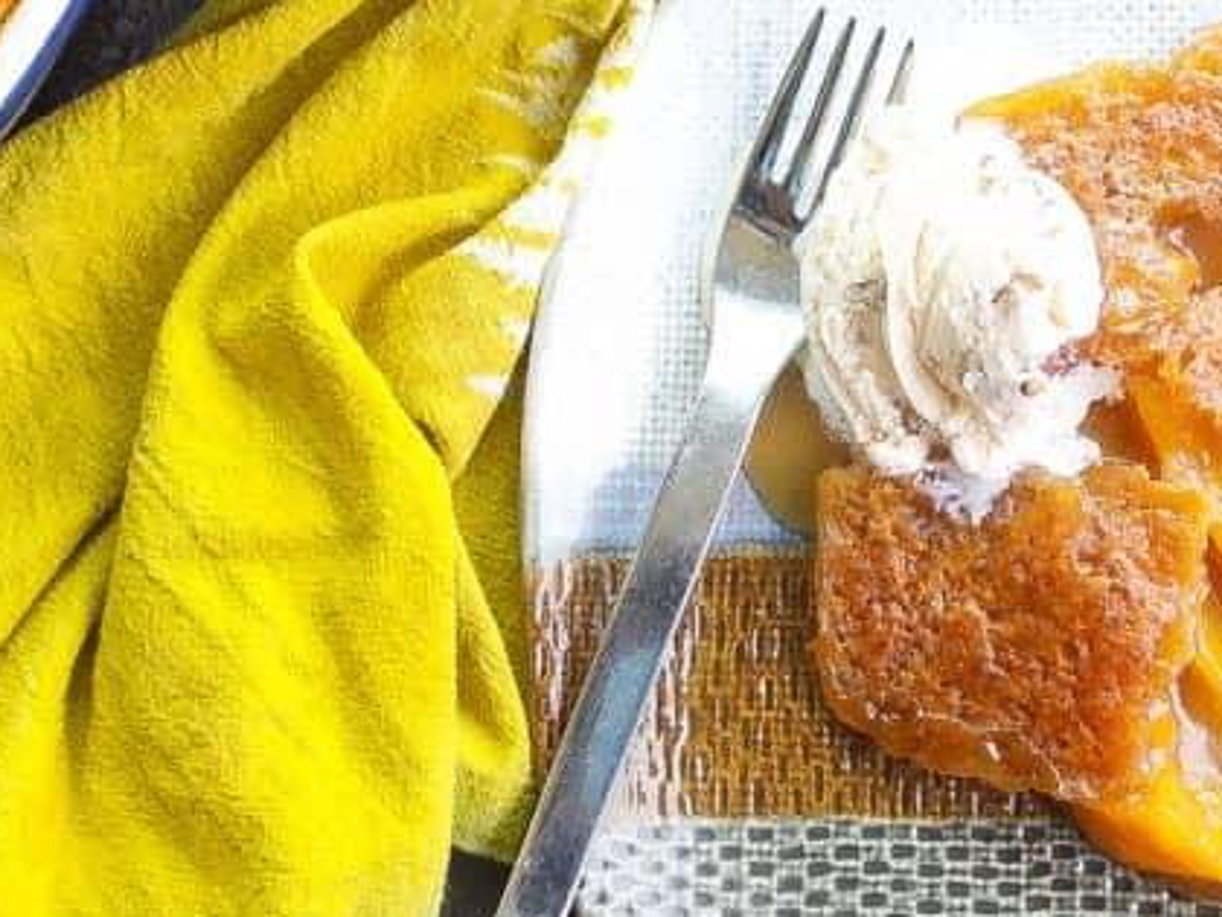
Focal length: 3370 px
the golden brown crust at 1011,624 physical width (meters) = 0.06
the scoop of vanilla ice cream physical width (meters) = 0.05
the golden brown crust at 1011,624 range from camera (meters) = 0.58
